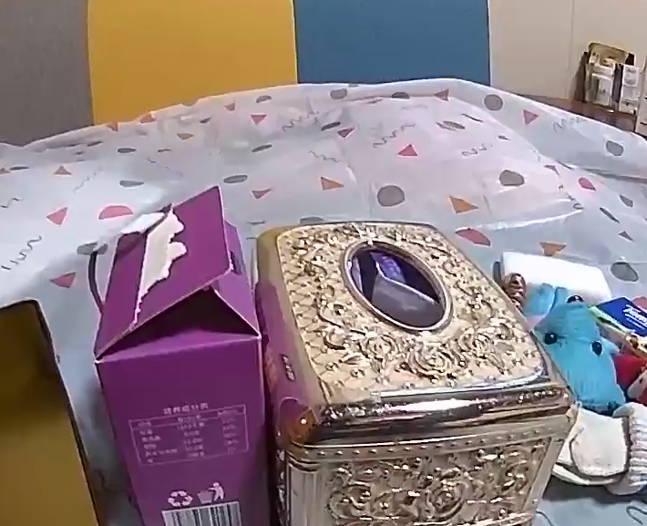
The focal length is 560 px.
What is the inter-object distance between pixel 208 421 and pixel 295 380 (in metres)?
0.038

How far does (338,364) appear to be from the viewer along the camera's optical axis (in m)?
0.208

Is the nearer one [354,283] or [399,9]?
[354,283]

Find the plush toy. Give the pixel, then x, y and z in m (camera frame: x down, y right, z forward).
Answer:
[571, 336], at (0.039, 0.154, 0.321)

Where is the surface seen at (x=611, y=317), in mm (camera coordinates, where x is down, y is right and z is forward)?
(31, 228, 403)

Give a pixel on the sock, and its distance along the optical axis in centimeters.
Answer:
[644, 450], 25.5 centimeters

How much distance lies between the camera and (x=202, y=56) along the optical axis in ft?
3.267

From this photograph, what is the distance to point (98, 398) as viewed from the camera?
1.111 ft

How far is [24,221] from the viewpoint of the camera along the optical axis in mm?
573

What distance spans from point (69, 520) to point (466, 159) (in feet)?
1.897

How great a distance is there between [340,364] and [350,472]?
4.1 centimetres

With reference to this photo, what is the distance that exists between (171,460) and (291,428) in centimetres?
5.5

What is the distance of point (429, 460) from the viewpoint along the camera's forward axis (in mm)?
200

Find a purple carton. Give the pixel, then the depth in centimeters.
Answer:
(179, 368), 19.1 centimeters

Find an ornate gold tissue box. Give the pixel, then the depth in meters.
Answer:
(407, 386), 0.198 meters

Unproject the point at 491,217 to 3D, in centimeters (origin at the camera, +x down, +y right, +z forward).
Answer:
(-5.6, 18.1, 59.3)

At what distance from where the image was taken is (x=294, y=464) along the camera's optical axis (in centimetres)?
19.6

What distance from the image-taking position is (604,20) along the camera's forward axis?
4.323 feet

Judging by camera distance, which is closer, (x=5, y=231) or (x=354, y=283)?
(x=354, y=283)

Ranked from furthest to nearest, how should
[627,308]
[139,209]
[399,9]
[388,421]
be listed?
1. [399,9]
2. [139,209]
3. [627,308]
4. [388,421]

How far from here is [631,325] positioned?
0.393 meters
